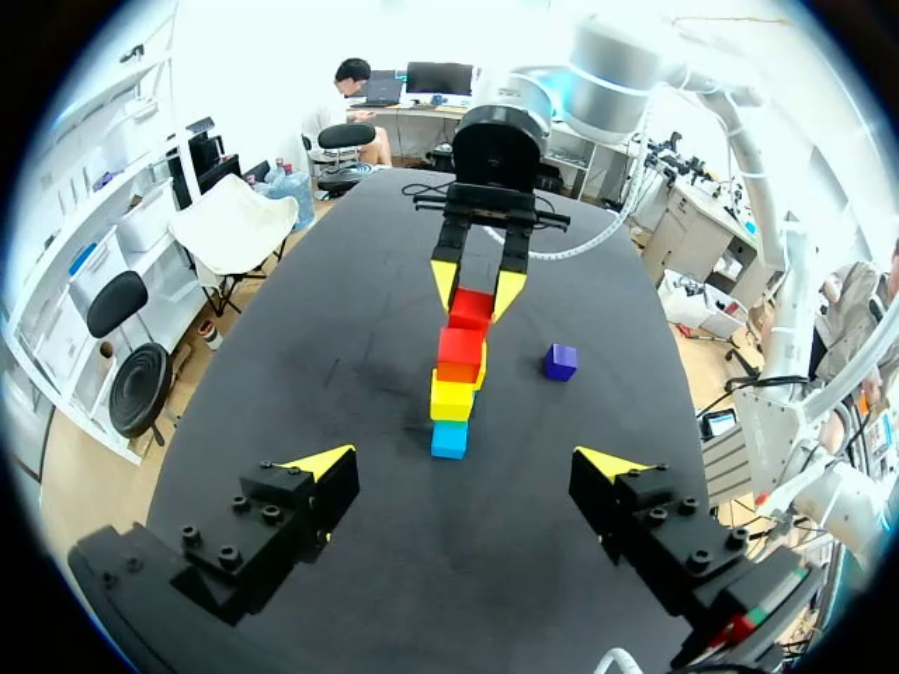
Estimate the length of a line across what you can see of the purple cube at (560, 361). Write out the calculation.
Actual size ≈ 4.3 cm
Endpoints: (560, 344), (560, 381)
Size in the image = 381 - 344 = 37 px
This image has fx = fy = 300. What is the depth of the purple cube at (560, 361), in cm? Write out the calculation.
Depth = focal length × actual size / size in the image = 300 × 4.3 / 37 = 34.9 cm
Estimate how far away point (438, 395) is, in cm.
21.7
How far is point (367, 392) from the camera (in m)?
0.31
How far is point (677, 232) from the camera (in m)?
1.50
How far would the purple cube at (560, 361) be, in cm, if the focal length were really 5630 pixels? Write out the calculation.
Depth = focal length × actual size / size in the image = 5630 × 4.3 / 37 = 654.3 cm
